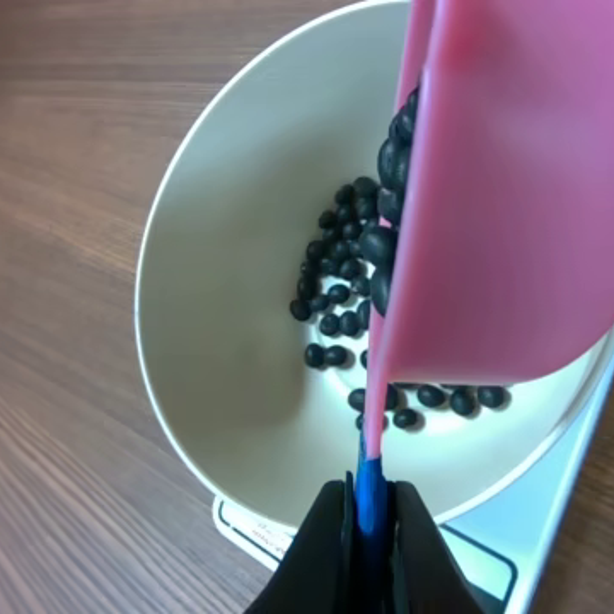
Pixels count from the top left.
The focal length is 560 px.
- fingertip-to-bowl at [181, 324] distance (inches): 6
